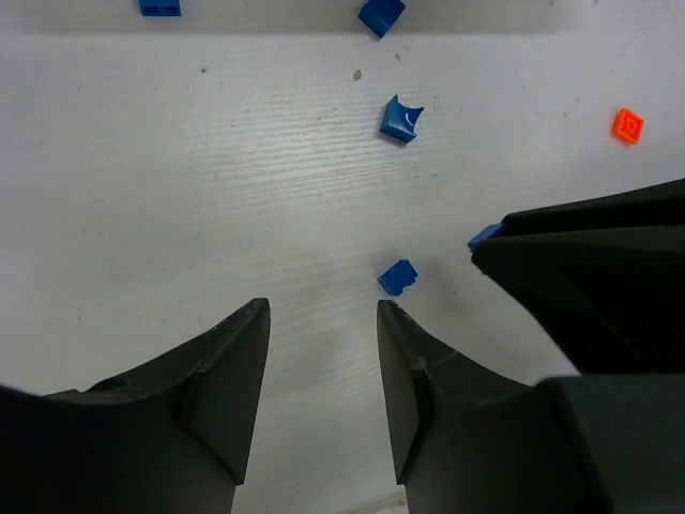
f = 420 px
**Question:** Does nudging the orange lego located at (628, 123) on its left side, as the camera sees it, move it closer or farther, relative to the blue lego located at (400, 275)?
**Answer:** farther

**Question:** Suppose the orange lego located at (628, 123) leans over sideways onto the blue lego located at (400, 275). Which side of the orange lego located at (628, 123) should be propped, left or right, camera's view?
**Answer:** left

